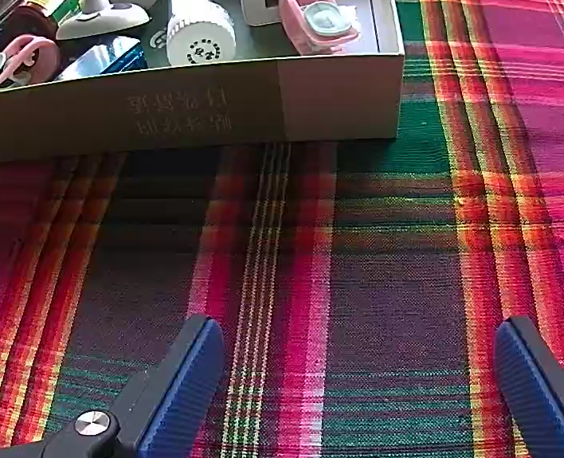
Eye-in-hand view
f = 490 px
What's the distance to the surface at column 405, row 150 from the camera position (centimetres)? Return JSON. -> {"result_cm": 15.7}
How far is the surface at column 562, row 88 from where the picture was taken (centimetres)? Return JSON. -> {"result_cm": 16.7}
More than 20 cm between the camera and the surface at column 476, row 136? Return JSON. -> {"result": false}
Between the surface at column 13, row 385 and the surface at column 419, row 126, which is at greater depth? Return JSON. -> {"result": "surface at column 419, row 126"}
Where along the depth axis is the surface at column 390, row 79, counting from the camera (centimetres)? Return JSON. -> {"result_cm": 13.9}
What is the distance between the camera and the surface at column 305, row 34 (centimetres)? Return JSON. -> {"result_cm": 17.1}
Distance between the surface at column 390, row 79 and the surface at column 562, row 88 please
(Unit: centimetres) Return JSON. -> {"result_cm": 8.5}
